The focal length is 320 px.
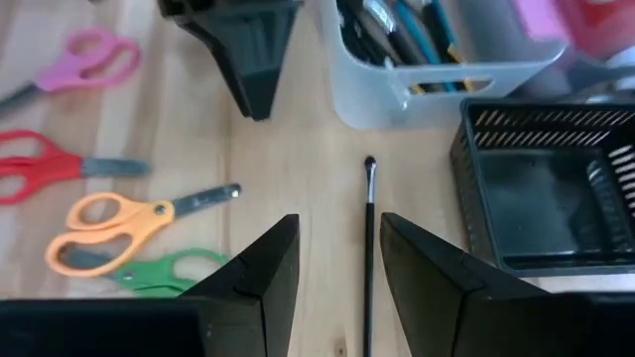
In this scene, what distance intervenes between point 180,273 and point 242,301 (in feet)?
0.59

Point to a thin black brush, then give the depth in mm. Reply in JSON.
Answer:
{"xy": [369, 233], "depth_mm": 225}

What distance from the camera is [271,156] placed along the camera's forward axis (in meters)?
0.24

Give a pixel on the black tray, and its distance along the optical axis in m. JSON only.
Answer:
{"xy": [556, 193], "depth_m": 0.247}

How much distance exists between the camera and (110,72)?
0.26 m

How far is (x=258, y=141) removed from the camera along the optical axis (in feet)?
0.81

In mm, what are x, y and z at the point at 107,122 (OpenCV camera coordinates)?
(-161, -41, 246)

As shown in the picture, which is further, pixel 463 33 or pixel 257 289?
pixel 463 33

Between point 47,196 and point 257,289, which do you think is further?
point 47,196

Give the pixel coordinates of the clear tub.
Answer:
(436, 94)

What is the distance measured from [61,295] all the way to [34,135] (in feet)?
0.39

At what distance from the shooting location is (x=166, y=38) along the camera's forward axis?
10.93 inches

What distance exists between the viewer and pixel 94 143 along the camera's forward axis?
9.41 inches

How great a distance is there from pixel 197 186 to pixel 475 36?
270mm

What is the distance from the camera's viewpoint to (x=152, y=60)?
268 millimetres

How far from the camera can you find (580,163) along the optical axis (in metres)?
0.26

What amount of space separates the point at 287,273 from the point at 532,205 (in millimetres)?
235

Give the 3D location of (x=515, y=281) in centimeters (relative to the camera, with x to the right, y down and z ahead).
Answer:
(4.0, 2.1, 6.4)

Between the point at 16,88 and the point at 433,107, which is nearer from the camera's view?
the point at 433,107

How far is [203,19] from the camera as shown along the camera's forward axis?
173 millimetres
